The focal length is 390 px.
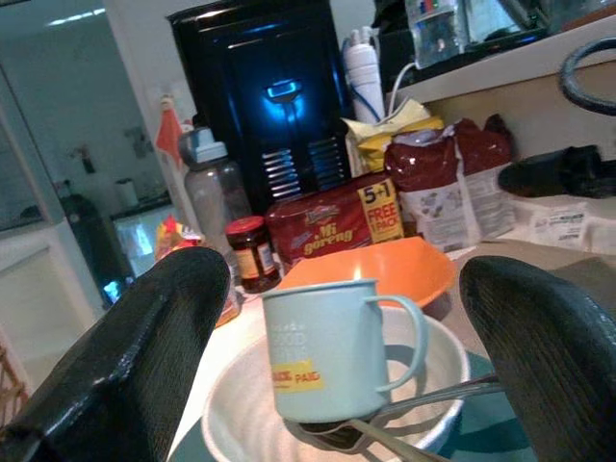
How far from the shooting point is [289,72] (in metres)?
0.679

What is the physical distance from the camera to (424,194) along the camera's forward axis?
0.520 meters

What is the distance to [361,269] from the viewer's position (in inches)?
18.62

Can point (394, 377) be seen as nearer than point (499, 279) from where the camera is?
No

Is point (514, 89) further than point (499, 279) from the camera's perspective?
Yes

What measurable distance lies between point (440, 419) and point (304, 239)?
1.176 feet

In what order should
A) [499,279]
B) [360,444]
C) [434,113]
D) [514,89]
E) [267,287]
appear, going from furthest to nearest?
[434,113], [267,287], [514,89], [360,444], [499,279]

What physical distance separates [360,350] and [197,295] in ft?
0.569

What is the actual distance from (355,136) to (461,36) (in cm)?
26.0

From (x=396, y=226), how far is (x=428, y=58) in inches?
14.44

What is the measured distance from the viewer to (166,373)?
7.0 cm

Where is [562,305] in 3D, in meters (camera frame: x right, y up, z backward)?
(0.043, -0.013, -0.067)

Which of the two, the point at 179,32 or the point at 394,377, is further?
the point at 179,32

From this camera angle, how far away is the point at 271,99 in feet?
2.245

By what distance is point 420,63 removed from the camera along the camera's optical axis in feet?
2.385

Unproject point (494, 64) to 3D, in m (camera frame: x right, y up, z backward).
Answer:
(0.222, 0.204, -0.473)

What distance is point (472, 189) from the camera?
0.530m

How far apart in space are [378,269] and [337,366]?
9.64 inches

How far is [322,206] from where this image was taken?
20.67 inches

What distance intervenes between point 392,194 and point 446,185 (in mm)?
71

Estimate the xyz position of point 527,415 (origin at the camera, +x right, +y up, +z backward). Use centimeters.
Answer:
(4.2, -3.5, -7.5)

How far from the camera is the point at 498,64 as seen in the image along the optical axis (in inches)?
18.43

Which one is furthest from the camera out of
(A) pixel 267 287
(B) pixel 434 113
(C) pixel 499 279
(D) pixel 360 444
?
(B) pixel 434 113
